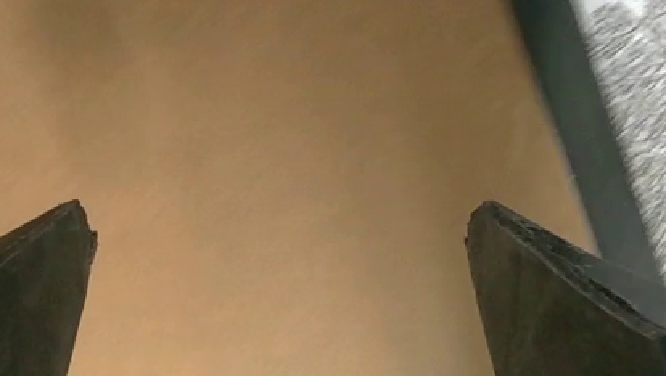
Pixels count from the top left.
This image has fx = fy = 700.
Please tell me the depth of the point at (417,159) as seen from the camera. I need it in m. 0.216
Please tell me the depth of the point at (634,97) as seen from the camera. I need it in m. 0.207
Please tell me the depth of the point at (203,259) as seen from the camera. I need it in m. 0.233
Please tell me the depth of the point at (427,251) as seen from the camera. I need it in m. 0.233
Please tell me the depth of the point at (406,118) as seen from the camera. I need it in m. 0.209
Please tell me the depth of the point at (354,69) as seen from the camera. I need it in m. 0.202
